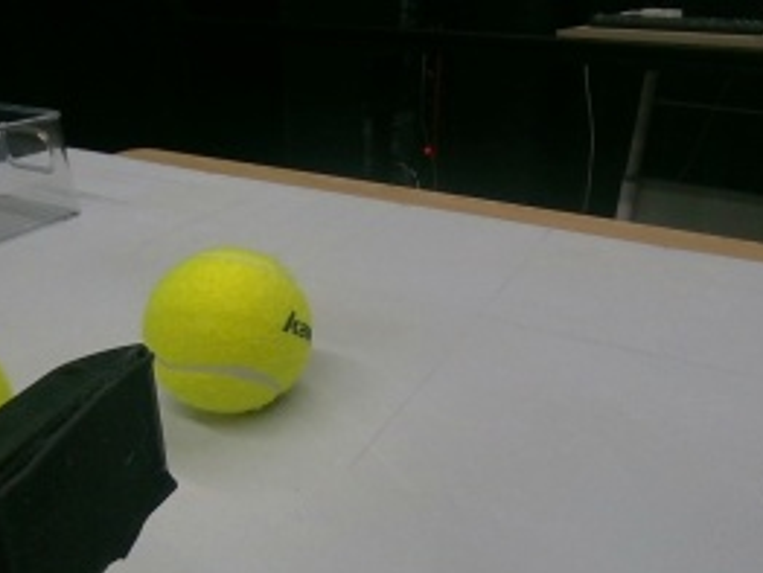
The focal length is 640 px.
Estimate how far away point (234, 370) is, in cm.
23.0
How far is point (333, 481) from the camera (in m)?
0.229
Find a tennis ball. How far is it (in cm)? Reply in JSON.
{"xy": [228, 315], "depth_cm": 22.5}
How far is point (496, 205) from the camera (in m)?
0.533
